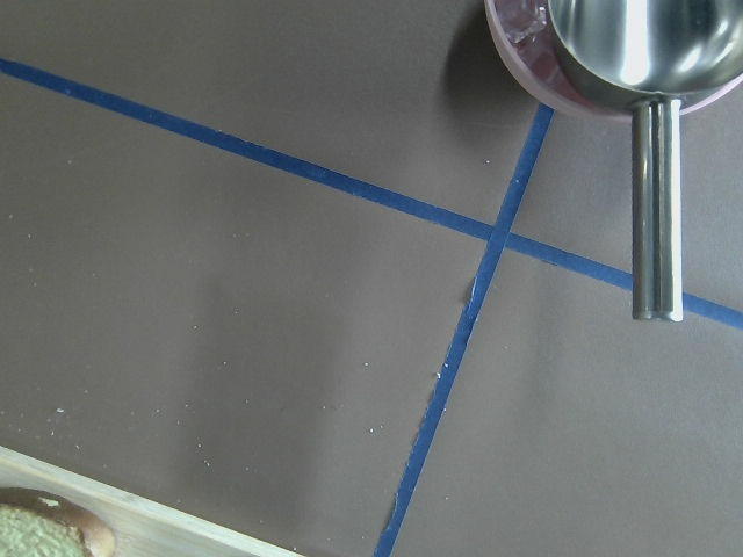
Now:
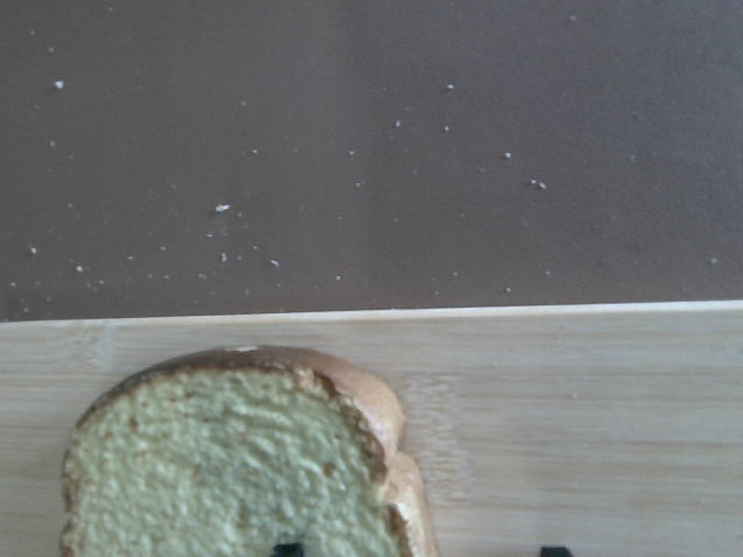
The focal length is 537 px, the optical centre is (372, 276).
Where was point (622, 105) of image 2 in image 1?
[244, 442]
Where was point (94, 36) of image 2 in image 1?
[10, 289]
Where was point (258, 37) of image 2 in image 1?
[97, 335]
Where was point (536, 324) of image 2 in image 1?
[166, 526]
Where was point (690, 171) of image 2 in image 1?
[258, 480]
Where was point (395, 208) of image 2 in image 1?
[134, 443]
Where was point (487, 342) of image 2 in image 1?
[143, 526]
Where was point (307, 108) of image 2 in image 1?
[109, 380]
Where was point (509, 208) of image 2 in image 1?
[183, 464]
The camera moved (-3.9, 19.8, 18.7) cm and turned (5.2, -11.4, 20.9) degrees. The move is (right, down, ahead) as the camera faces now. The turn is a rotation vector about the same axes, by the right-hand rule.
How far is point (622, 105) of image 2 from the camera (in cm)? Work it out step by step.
Same point in image 1: (244, 442)
Lens distortion: small
Without the rotation = (244, 442) rotated by (-5.2, 11.4, -20.9) degrees = (426, 510)
Disparity in y = 510 - 105 = 405 px
Pixels from centre = 510 - 276 = 234 px
Depth = (focal length × move down - pixels from centre × move ahead) / disparity = (537 × 19.8 - 234 × 18.7) / 405 = (10632.6 - 4375.8) / 405 = 6256.8 / 405 = 15.4 cm
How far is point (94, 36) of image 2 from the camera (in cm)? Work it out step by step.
Same point in image 1: (10, 289)
Lens distortion: small
Without the rotation = (10, 289) rotated by (-5.2, 11.4, -20.9) degrees = (176, 433)
Disparity in y = 433 - 36 = 397 px
Pixels from centre = 433 - 276 = 157 px
Depth = (focal length × move down - pixels from centre × move ahead) / disparity = (537 × 19.8 - 157 × 18.7) / 397 = (10632.6 - 2935.9) / 397 = 7696.7 / 397 = 19.4 cm
